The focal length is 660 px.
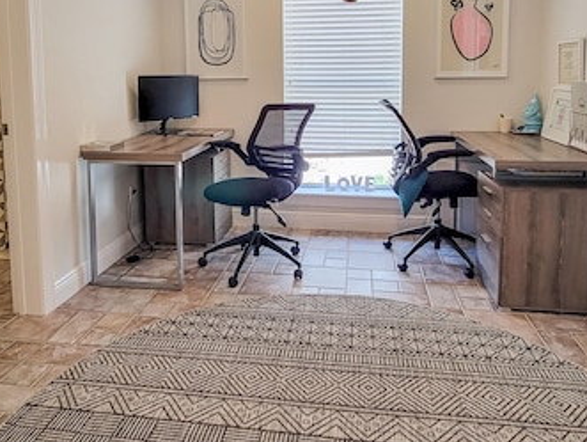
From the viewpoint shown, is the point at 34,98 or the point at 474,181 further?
the point at 474,181

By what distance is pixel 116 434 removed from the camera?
222 centimetres

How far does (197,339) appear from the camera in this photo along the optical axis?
3.06 m

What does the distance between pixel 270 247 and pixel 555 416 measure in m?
2.28

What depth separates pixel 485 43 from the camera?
482 centimetres

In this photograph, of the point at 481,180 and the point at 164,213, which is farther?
the point at 164,213

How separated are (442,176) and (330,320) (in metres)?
1.42

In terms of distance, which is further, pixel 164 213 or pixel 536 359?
pixel 164 213

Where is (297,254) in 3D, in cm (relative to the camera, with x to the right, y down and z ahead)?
(2, 23, 446)

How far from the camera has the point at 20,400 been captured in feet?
8.20

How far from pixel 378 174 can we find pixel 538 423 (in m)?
3.10

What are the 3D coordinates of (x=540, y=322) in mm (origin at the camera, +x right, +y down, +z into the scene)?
(1240, 510, 3352)

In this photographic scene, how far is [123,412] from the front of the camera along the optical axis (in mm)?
2366

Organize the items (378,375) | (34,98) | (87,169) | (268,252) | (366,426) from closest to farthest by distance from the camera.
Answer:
(366,426) < (378,375) < (34,98) < (87,169) < (268,252)

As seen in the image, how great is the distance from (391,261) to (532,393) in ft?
6.22

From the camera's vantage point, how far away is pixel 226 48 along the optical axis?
5131mm

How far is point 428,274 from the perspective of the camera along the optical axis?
4.16 metres

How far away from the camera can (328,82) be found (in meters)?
5.14

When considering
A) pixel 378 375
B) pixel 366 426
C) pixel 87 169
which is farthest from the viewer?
pixel 87 169

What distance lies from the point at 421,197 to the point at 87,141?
2077 mm

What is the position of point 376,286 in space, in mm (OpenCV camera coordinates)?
(489, 386, 3899)

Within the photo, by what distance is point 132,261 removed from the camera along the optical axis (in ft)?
14.4

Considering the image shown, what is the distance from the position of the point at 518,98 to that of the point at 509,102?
7 centimetres
